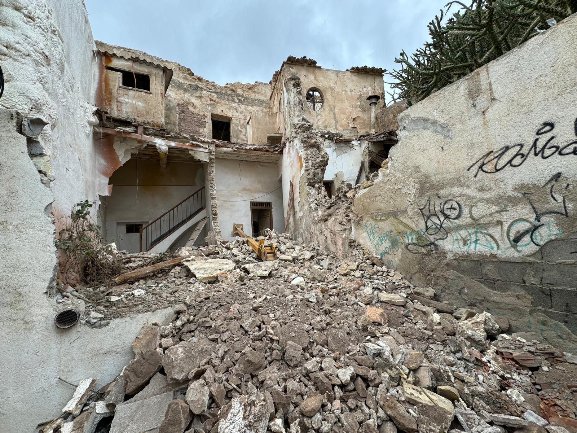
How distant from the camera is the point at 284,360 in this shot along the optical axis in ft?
7.97

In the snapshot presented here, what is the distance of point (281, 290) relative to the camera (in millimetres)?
3807

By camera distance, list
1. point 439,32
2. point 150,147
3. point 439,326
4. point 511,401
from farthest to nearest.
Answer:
point 150,147 > point 439,32 > point 439,326 > point 511,401

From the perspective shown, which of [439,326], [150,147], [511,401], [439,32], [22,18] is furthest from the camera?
[150,147]

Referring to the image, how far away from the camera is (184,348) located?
2635mm

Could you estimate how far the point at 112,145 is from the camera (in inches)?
289

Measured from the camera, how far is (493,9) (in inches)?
157

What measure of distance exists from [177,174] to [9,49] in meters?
8.06

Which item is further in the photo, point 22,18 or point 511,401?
point 22,18

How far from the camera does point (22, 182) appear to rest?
10.0ft

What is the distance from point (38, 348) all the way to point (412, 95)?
353 inches

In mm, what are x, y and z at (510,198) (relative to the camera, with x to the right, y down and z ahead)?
(2459, -194, 2699)

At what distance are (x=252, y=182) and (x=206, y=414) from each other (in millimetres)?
9337

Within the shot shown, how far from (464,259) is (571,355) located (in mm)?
1189

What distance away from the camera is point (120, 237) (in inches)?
387

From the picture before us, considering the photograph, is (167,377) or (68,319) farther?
(68,319)

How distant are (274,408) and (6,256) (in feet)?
11.7

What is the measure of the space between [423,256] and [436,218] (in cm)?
58

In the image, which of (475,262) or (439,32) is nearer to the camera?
(475,262)

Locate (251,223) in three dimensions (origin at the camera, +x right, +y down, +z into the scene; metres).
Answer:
(-1.58, 0.30, 10.45)

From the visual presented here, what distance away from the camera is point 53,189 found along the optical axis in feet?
12.1

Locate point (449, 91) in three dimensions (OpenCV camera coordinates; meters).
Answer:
(2.15, -1.67, 3.25)

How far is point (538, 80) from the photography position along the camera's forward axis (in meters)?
2.52
